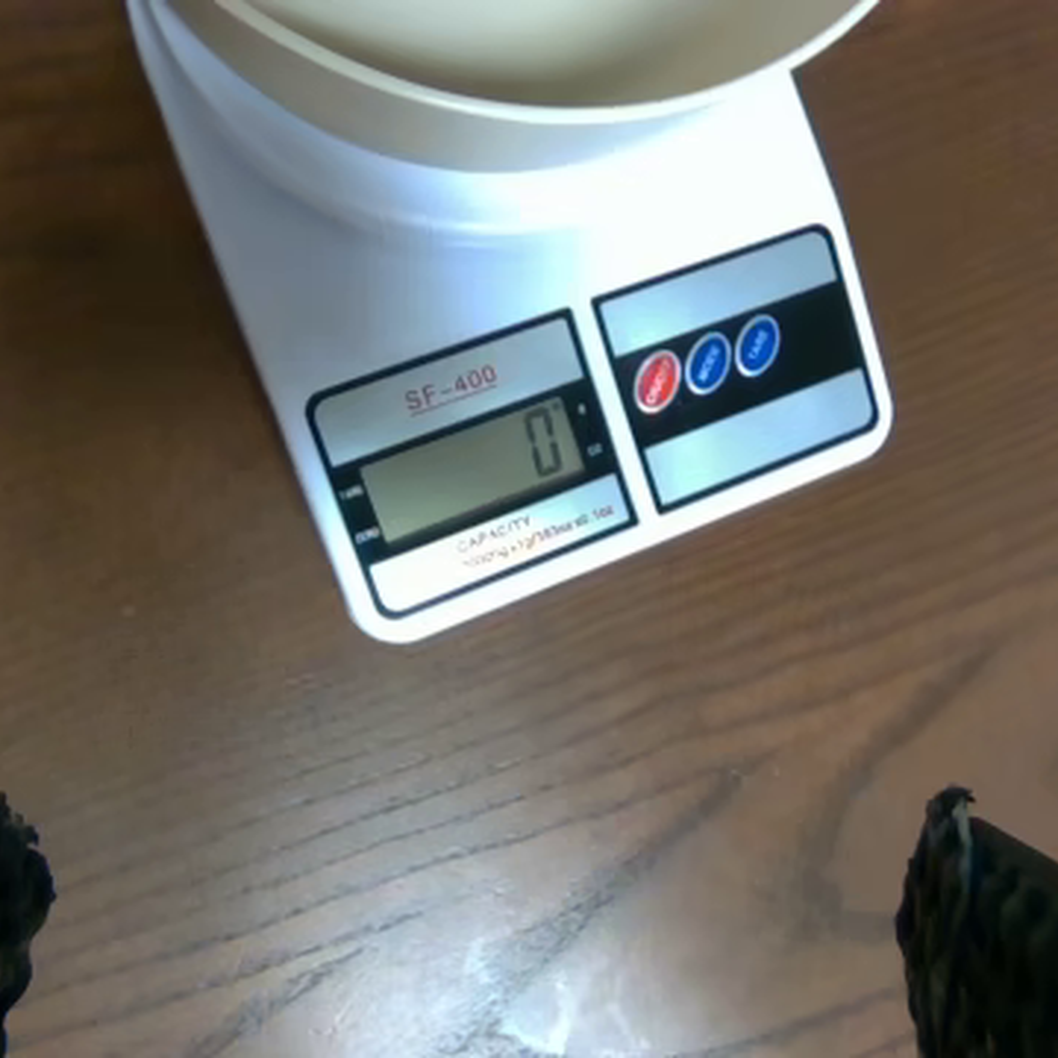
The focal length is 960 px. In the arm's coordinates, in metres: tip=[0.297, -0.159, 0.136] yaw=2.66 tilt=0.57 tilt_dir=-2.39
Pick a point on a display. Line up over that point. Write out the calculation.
Display: at (509, 456)
Spot straight below the gripper: (356, 711)
Gap right in the picture ≈ 0.033 m
Gap up in the picture ≈ 0.061 m
Picture right, in the arm's axes = (cos(yaw), sin(yaw)) = (cos(2.66), sin(2.66)) = (-0.886, 0.463)
Picture up, in the arm's axes = (-sin(yaw), cos(yaw)) = (-0.463, -0.886)
Move = gap right * picture right + gap up * picture up = 0.033 * (-0.886, 0.463) + 0.061 * (-0.463, -0.886) = (-0.057, -0.039) m
Goal = tip + move = (0.297, -0.159) + (-0.057, -0.039) = (0.240, -0.198) m
Distance to move = sqrt((-0.057)^2 + (-0.039)^2) = 0.069 m
Lined up before the move (within 0.02 m)? 0.069 >= 0.02, so no
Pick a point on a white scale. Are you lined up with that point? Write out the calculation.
White scale: at (568, 348)
Spot straight below the gripper: (356, 711)
Gap right in the picture ≈ 0.047 m
Gap up in the picture ≈ 0.088 m
Picture right, in the arm's axes = (cos(yaw), sin(yaw)) = (cos(2.66), sin(2.66)) = (-0.886, 0.463)
Picture up, in the arm's axes = (-sin(yaw), cos(yaw)) = (-0.463, -0.886)
Move = gap right * picture right + gap up * picture up = 0.047 * (-0.886, 0.463) + 0.088 * (-0.463, -0.886) = (-0.082, -0.056) m
Goal = tip + move = (0.297, -0.159) + (-0.082, -0.056) = (0.215, -0.215) m
Distance to move = sqrt((-0.082)^2 + (-0.056)^2) = 0.099 m
Lined up (within 0.02 m)? 0.099 >= 0.02, so no
